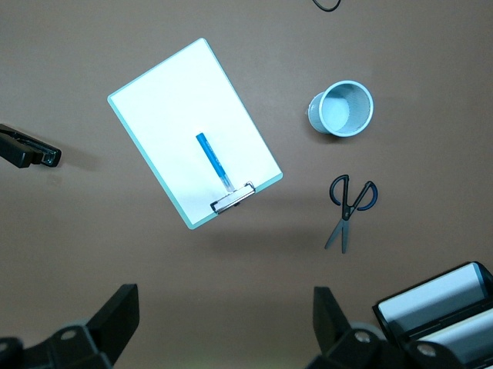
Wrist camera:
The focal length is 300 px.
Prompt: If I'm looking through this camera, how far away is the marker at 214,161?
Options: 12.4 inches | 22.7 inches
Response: 22.7 inches

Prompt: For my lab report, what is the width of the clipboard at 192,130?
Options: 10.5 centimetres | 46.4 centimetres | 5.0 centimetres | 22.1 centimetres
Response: 22.1 centimetres

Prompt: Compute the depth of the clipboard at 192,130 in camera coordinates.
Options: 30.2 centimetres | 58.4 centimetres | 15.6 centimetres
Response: 58.4 centimetres

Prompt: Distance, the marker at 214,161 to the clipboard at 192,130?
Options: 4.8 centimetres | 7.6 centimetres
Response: 7.6 centimetres

